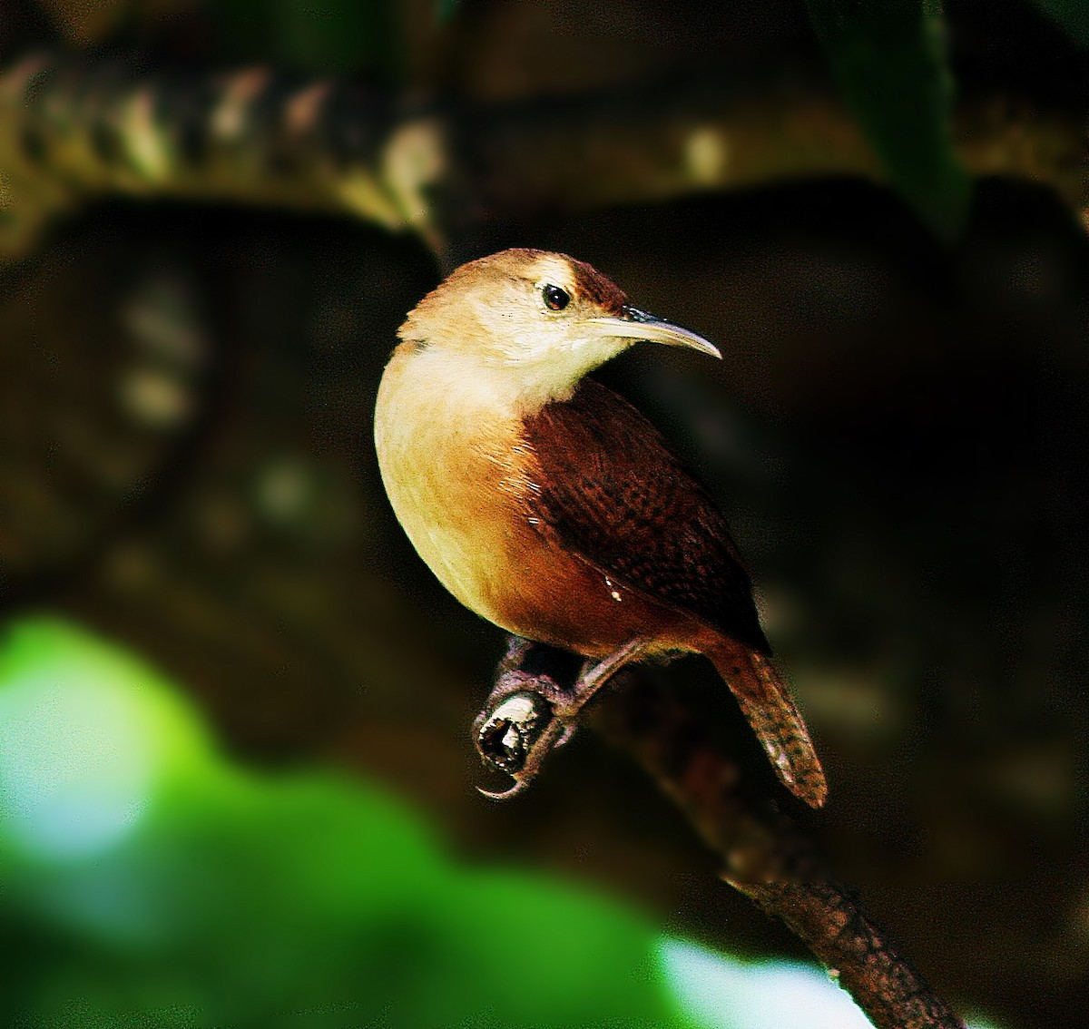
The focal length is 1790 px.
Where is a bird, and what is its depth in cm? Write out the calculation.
Pixel: (571, 488)
Endpoints: (426, 296), (815, 806)
Size in the image = sqrt((815 - 426)**2 + (806 - 296)**2) = 641 px
Real size ~ 9.3 cm
Depth = focal length * real size / size in the image = 1790 * 9.3 / 641 = 26.0 cm
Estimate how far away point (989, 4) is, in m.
0.336
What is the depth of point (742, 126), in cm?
35.0
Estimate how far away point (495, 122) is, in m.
0.355
